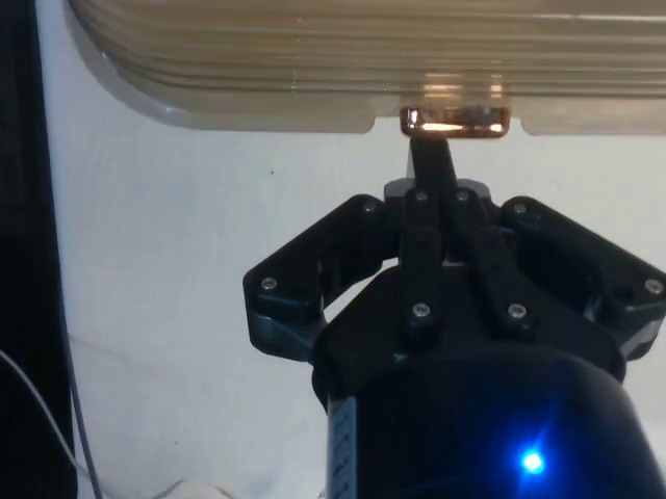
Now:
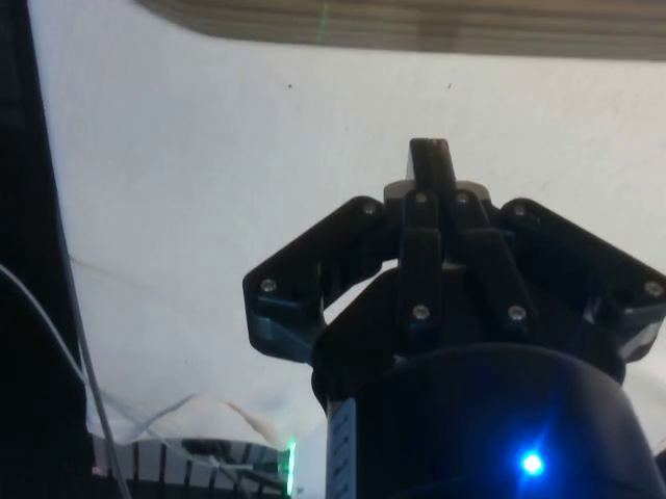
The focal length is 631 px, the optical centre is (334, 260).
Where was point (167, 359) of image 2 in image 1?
[157, 440]
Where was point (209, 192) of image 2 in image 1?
[201, 270]
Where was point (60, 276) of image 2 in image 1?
[59, 355]
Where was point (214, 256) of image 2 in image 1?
[205, 332]
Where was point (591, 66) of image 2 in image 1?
[531, 150]
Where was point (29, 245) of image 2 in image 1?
[32, 326]
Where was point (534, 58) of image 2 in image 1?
[481, 145]
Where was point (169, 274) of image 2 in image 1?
[162, 352]
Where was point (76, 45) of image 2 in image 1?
[86, 141]
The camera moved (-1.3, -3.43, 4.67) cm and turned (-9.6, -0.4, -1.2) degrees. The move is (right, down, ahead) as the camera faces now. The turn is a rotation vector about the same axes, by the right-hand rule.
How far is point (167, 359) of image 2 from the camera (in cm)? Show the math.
Same point in image 1: (157, 440)
Lens distortion: small
Without the rotation = (157, 440) rotated by (9.6, 0.4, 1.2) degrees = (165, 326)
Parallax in y = 326 - 359 = -33 px
Pixels from centre = 326 - 260 = 66 px
Depth = (focal length · move down - pixels from centre · move ahead) / parallax = (631 · (-3.43) - 66 · 4.67) / (-33) = (-2164.33 - 308.22) / (-33) = -2472.55 / (-33) = 74.9 cm
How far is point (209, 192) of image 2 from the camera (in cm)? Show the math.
Same point in image 1: (201, 270)
Lens distortion: small
Without the rotation = (201, 270) rotated by (9.6, 0.4, 1.2) degrees = (205, 161)
Parallax in y = 161 - 192 = -31 px
Pixels from centre = 161 - 260 = -99 px
Depth = (focal length · move down - pixels from centre · move ahead) / parallax = (631 · (-3.43) - (-99) · 4.67) / (-31) = (-2164.33 - (-462.33)) / (-31) = -1702 / (-31) = 54.9 cm
